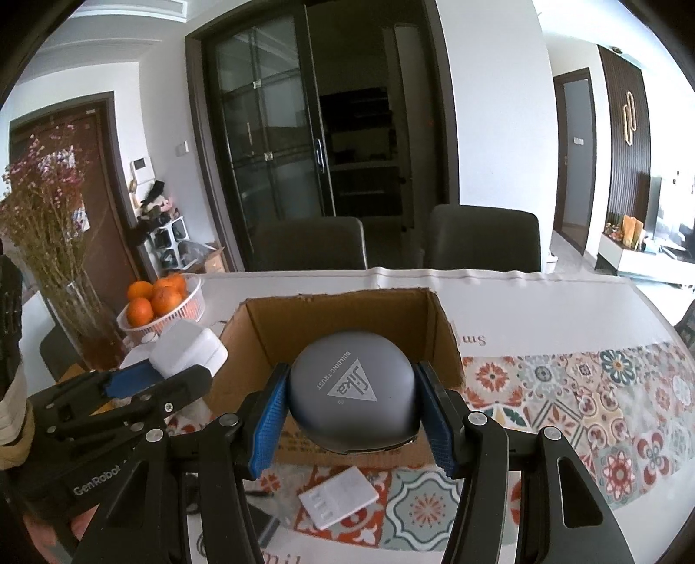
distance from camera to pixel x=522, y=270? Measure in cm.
69.7 centimetres
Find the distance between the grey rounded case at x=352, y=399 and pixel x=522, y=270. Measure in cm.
80.8 centimetres
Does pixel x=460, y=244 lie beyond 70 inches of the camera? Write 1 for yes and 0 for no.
0
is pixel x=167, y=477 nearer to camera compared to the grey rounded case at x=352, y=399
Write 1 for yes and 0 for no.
1
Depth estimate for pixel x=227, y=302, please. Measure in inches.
24.8 inches
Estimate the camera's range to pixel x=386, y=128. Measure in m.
2.523 metres
